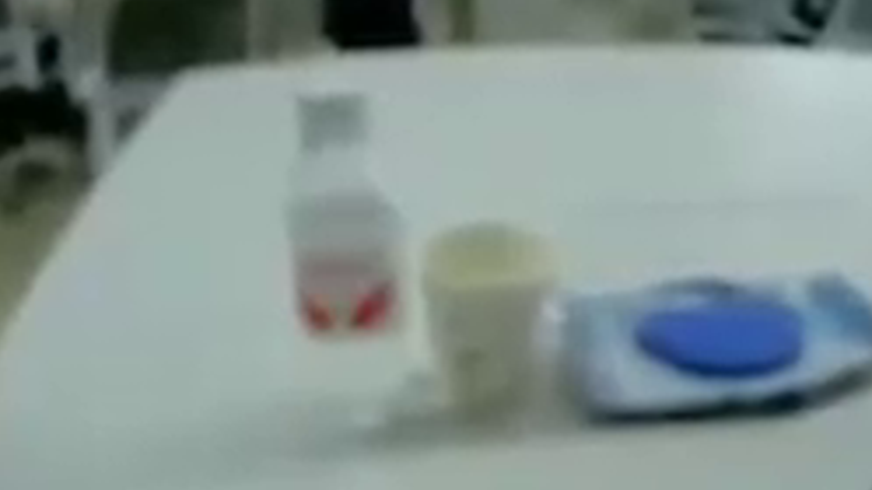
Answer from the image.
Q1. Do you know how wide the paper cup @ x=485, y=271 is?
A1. Approx. 5.5 cm.

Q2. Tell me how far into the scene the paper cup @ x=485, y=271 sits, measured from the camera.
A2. Approx. 36.7 cm.

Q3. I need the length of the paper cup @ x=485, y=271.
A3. Approx. 10.0 cm.

